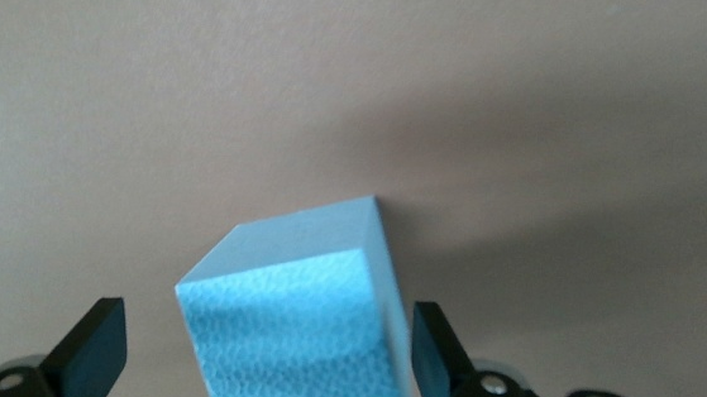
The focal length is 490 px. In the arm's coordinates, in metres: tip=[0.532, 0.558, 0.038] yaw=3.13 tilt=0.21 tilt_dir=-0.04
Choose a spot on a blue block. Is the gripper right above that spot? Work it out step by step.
Blue block: at (296, 328)
Going straight down, the gripper lands at: (273, 311)
Gap right in the image ~ 0.014 m
Gap up in the image ~ 0.008 m, ignoring height (the point only appears below the landing spot because of the viewpoint)
Image right, in the arm's axes = (cos(yaw), sin(yaw)) = (cos(3.13), sin(3.13)) = (-1.000, 0.012)
Image up, in the arm's axes = (-sin(yaw), cos(yaw)) = (-0.012, -1.000)
Move = gap right * image right + gap up * image up = 0.014 * (-1.000, 0.012) + 0.008 * (-0.012, -1.000) = (-0.014, -0.008) m
Target = tip + move = (0.532, 0.558) + (-0.014, -0.008) = (0.518, 0.550) m
Distance to move = sqrt((-0.014)**2 + (-0.008)**2) = 0.016 m
Lined up (within 0.02 m)? 0.016 < 0.02, so yes
